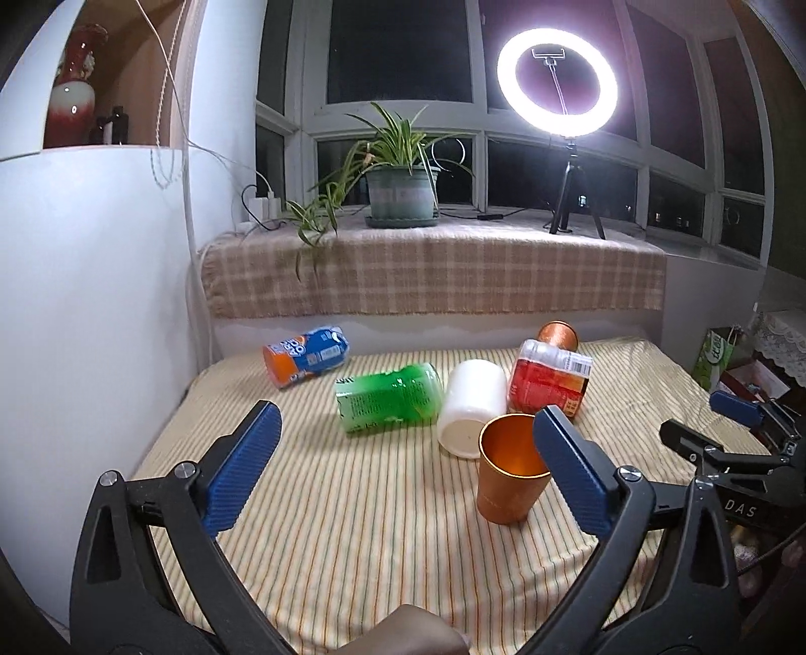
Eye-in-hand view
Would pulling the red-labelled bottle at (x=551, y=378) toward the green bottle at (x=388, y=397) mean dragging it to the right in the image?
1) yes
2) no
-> 2
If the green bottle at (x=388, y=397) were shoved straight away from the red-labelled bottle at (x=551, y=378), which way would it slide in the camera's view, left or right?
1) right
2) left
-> 2
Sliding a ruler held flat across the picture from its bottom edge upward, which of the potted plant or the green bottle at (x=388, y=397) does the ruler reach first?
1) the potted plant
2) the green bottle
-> 2
